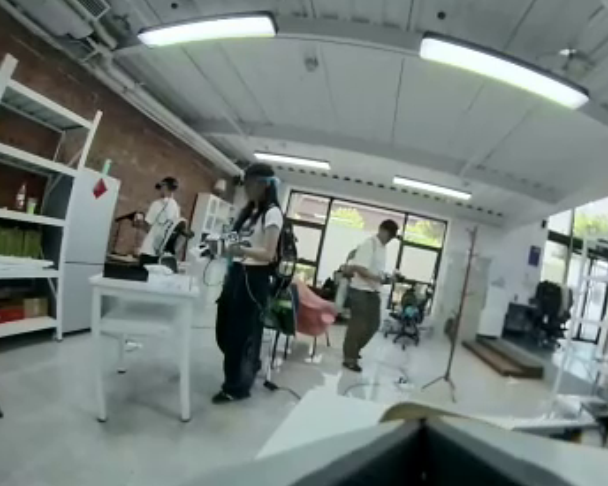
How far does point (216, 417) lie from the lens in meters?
1.570

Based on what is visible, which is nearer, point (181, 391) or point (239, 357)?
point (181, 391)

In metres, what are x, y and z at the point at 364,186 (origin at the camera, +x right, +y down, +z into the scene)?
(0.996, -0.991, 4.561)

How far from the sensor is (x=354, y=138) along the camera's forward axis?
358.6 centimetres

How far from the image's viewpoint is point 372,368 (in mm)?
2641

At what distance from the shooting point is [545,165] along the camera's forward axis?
235.6 cm

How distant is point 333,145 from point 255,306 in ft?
8.432

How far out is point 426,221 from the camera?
4.183 meters

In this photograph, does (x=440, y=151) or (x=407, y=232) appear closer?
(x=440, y=151)

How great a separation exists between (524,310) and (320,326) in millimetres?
3783

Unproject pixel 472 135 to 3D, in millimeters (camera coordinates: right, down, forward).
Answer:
(1770, -1311, 2552)

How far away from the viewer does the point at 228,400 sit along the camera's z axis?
180.4 centimetres

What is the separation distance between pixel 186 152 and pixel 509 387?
5448 mm

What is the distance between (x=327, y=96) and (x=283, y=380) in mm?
2894

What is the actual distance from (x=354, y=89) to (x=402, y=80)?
0.536m

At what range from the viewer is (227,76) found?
2996mm

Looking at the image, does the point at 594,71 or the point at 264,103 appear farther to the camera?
the point at 264,103

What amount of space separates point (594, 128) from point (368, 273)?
2.657 m

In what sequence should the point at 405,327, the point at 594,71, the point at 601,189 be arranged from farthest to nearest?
the point at 405,327, the point at 601,189, the point at 594,71

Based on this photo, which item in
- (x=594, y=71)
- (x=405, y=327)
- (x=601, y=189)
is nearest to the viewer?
(x=594, y=71)

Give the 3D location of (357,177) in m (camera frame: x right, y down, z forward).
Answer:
(0.888, -1.159, 4.668)

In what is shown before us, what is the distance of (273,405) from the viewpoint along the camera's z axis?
1.792 metres

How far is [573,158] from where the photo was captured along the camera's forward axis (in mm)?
1952
